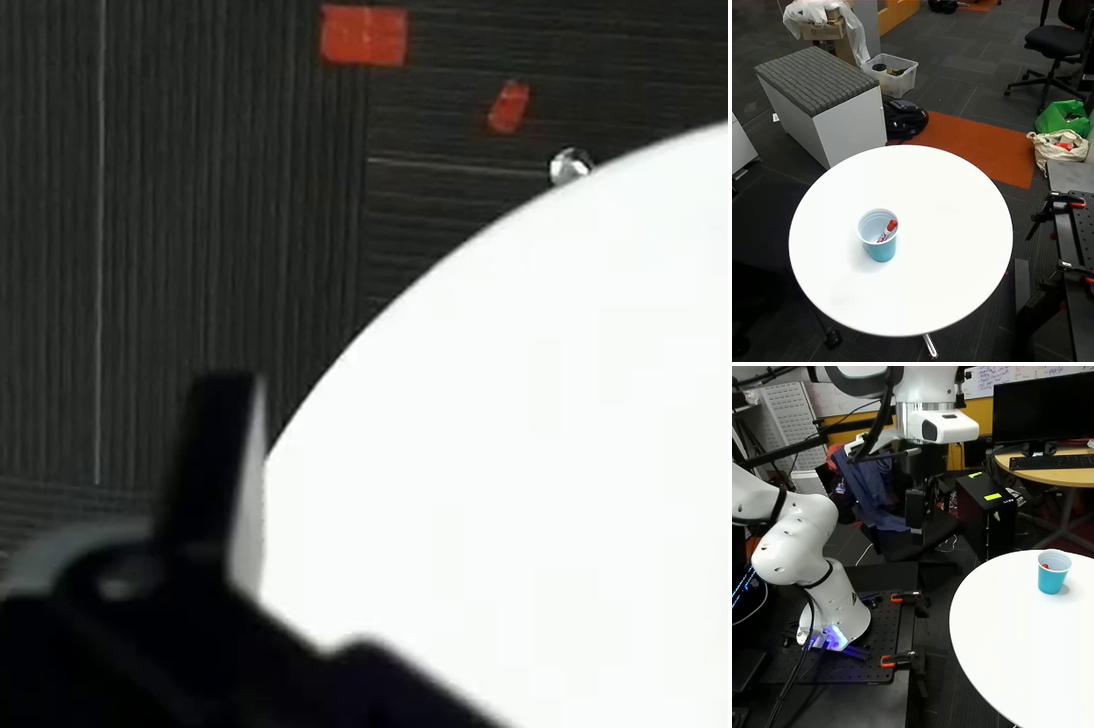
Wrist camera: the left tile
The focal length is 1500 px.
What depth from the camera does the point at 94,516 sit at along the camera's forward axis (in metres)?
1.428

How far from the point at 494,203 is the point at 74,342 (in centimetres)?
40.8

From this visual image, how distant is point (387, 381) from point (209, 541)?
45.7 cm

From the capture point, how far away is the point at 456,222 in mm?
1295

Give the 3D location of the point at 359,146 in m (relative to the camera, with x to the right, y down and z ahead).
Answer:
(-0.004, -0.189, 1.290)

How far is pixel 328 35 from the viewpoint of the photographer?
1.267m

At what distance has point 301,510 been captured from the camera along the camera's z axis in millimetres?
602

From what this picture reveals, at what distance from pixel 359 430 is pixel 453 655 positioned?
0.101m

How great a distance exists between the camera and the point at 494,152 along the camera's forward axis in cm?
127.2

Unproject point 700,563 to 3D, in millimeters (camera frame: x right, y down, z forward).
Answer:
(130, 77, 585)

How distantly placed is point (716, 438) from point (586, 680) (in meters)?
0.113

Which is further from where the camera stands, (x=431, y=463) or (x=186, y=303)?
(x=186, y=303)

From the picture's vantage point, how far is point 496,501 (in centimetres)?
59.0

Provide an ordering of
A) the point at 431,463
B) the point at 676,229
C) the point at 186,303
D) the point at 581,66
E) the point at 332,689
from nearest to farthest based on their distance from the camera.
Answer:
the point at 332,689
the point at 676,229
the point at 431,463
the point at 581,66
the point at 186,303

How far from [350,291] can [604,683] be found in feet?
2.480

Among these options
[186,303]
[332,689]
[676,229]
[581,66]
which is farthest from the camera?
[186,303]

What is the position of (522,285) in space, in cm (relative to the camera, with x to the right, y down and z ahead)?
(6.0, -3.0, 56.4)

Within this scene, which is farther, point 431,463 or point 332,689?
point 431,463

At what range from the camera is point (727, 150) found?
53.8 cm

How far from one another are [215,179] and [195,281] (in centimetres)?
9.6

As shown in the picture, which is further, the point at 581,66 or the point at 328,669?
the point at 581,66

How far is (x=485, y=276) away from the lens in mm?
565

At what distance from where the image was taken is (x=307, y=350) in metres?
1.349
